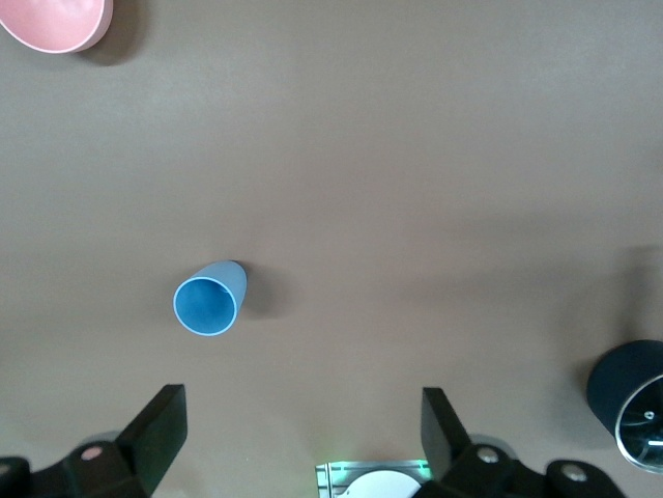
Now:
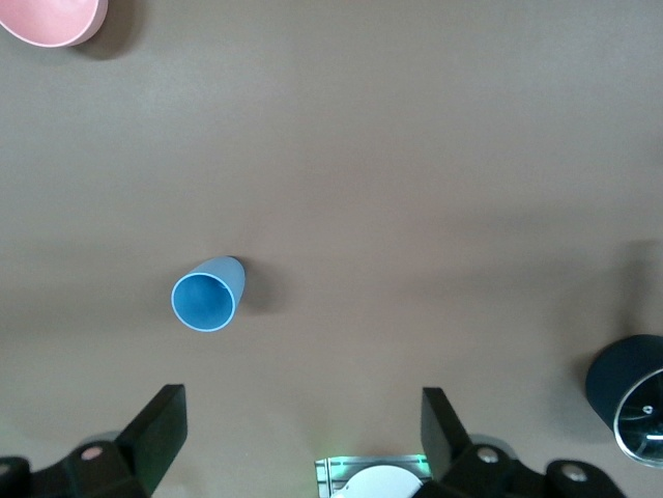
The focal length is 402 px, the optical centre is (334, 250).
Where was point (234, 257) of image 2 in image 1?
[236, 262]
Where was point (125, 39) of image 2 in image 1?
[130, 45]
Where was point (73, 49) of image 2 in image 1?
[77, 55]
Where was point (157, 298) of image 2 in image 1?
[159, 302]
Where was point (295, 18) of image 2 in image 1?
[298, 24]
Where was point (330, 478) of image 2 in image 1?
[331, 483]
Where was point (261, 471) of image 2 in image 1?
[262, 475]
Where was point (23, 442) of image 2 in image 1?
[23, 443]
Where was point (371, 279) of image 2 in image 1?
[372, 284]
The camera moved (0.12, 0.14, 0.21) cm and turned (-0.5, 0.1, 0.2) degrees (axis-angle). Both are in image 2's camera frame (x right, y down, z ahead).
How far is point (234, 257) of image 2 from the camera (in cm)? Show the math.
Match in image 1: (236, 262)
Lens distortion: small
With the camera's turn undone = (236, 262) rotated by (0.5, -0.1, -0.2) degrees = (235, 259)
Parallax in y = 259 - 257 = 2 px, too small to triangulate
Estimated depth ≈ 57.6 cm
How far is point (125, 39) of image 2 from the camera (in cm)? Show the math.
Match in image 1: (130, 45)
Lens distortion: small
With the camera's turn undone = (130, 45) rotated by (0.5, -0.1, -0.2) degrees = (127, 41)
Parallax in x = 127 - 125 = 2 px, too small to triangulate
Estimated depth ≈ 49.6 cm
